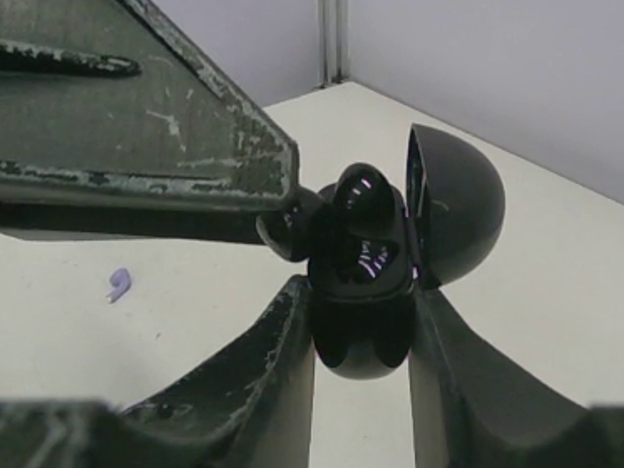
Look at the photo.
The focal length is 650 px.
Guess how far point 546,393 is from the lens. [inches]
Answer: 3.2
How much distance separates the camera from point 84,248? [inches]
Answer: 22.7
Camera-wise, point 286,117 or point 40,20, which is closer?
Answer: point 40,20
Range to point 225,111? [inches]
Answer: 4.7
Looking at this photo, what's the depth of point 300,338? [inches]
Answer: 4.4
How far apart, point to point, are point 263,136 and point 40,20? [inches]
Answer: 1.8
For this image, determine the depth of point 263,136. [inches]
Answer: 4.7
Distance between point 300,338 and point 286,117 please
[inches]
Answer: 27.7
